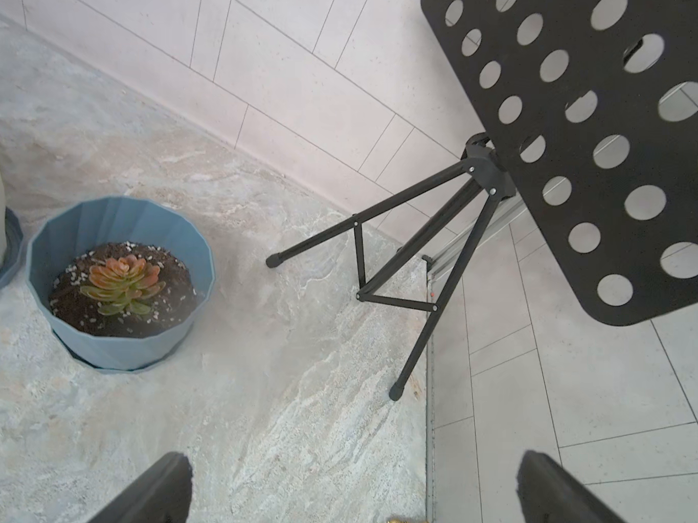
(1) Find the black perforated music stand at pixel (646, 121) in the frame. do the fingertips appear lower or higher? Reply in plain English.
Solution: The fingertips are lower in the frame.
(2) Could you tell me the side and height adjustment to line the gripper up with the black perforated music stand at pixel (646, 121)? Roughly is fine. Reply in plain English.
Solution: 20 centimetres right and 7 centimetres up in the gripper's own frame.
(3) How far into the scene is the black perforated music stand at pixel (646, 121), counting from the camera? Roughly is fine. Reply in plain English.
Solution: Somewhere near 24 centimetres.
